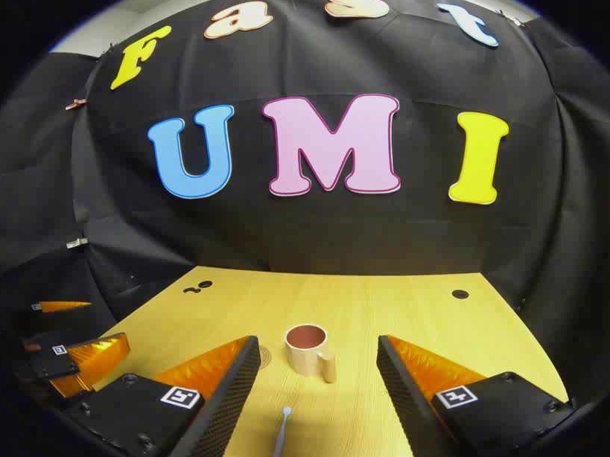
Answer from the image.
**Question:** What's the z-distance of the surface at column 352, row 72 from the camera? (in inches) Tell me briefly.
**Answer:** Estimated at 19.7 inches.

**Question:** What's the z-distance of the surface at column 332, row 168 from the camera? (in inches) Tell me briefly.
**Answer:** Estimated at 24.3 inches.

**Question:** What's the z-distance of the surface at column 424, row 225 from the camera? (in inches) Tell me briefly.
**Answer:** Estimated at 24.7 inches.

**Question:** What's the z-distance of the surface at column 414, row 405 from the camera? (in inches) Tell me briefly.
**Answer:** Estimated at 2.5 inches.

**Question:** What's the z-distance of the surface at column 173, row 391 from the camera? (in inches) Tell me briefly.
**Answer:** Estimated at 2.5 inches.

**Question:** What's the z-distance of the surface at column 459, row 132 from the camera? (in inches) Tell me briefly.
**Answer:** Estimated at 19.7 inches.

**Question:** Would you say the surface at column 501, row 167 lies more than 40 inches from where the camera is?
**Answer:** no

